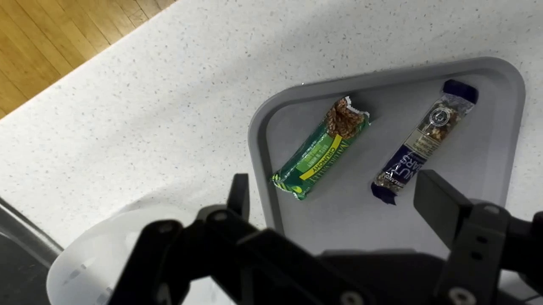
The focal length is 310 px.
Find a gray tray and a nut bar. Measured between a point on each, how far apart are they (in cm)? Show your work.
Gray tray: at (342, 219), depth: about 41.8 cm
Nut bar: at (449, 109), depth: about 33.9 cm
Offset across the image: about 17.1 cm
Depth offset = 41.8 - 33.9 = 7.9 cm
Total distance = sqrt(offset across the image^2 + depth offset^2) = sqrt(17.1^2 + 7.9^2) = 18.8 cm
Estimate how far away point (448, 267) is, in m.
0.08
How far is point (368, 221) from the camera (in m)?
0.42
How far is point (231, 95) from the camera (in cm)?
34.2
